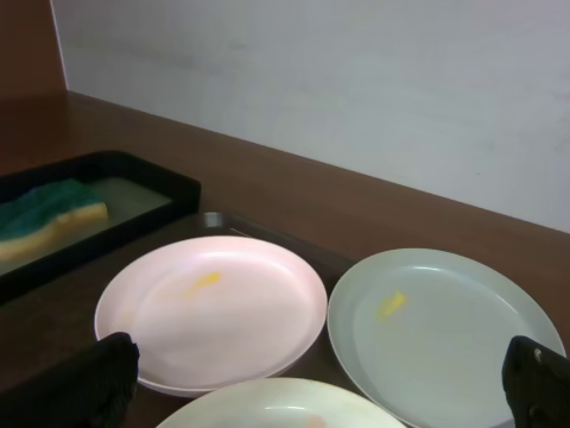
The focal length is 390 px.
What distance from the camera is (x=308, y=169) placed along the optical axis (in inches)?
26.46

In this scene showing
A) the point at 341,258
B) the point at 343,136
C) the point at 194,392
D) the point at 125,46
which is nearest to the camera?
the point at 194,392

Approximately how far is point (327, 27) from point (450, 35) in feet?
0.632

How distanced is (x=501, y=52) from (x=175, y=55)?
1.966ft

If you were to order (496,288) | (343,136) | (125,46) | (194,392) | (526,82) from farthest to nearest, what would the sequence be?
1. (125,46)
2. (343,136)
3. (526,82)
4. (496,288)
5. (194,392)

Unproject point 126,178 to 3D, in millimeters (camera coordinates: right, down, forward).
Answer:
(-221, -49, 561)

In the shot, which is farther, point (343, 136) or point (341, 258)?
point (343, 136)

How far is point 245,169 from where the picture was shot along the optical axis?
25.65 inches

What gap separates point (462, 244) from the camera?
0.486m

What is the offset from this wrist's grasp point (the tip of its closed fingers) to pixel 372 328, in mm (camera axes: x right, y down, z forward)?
(67, 64, 232)

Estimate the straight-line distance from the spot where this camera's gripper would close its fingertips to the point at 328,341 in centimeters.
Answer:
24.0

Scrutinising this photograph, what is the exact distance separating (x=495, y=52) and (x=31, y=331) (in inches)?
23.85

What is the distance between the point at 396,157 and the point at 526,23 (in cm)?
25.6

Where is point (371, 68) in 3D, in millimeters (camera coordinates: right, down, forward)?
(136, -229, 596)

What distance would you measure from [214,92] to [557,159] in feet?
1.995

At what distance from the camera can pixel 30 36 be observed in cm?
90.5

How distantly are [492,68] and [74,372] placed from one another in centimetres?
59.0

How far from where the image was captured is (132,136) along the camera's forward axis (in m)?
0.751

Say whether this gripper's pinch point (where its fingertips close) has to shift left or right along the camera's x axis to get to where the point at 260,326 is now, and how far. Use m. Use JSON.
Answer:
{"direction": "left", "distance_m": 0.028}

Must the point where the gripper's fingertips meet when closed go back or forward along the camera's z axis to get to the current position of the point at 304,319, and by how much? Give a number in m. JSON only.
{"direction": "forward", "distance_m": 0.244}

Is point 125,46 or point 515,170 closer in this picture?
point 515,170

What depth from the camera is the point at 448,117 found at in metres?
0.562

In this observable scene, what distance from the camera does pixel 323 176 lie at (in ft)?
2.117

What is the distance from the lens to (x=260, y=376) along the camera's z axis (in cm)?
28.8

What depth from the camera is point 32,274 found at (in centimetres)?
33.8

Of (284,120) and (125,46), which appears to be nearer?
(284,120)

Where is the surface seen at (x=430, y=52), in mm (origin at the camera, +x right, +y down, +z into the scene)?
(212, -235, 542)
